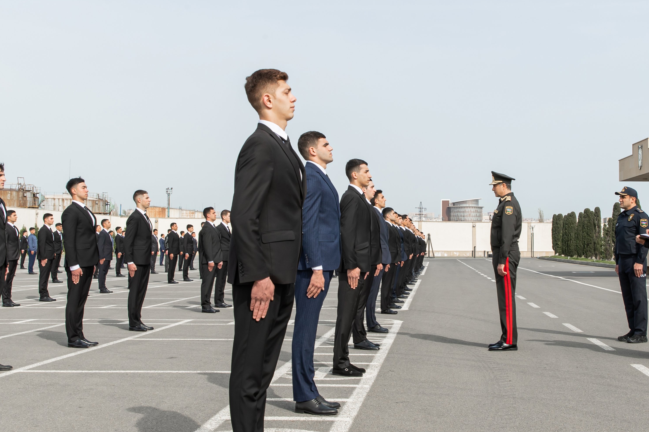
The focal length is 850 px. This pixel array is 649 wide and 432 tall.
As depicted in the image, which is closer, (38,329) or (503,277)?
(503,277)

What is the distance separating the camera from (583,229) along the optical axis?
7168 centimetres

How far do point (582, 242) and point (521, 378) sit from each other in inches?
2620

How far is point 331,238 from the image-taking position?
6765 mm

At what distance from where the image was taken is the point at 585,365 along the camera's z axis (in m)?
9.16

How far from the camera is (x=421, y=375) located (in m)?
8.49

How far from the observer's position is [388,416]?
6.43 metres

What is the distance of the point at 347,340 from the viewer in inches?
342

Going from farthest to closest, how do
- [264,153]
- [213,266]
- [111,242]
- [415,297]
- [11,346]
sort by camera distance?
[111,242] → [415,297] → [213,266] → [11,346] → [264,153]

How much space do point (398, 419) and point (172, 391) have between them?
2391 mm

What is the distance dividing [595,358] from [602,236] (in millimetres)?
61798

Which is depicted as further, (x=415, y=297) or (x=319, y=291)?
(x=415, y=297)

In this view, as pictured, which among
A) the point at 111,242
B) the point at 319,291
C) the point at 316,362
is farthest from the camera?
the point at 111,242

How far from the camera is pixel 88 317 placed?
16.5 m

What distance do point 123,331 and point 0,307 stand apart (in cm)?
646

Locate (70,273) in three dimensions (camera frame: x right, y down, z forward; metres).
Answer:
(-3.14, 0.72, 10.92)

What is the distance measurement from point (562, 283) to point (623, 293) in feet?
65.6

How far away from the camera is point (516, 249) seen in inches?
421

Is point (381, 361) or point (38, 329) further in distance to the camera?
point (38, 329)

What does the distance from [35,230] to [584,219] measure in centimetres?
5300

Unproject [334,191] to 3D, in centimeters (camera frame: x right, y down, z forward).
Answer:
(8, -19, 676)

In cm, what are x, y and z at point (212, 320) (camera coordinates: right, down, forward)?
(-197, 186, 1543)

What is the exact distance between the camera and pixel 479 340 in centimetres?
1164
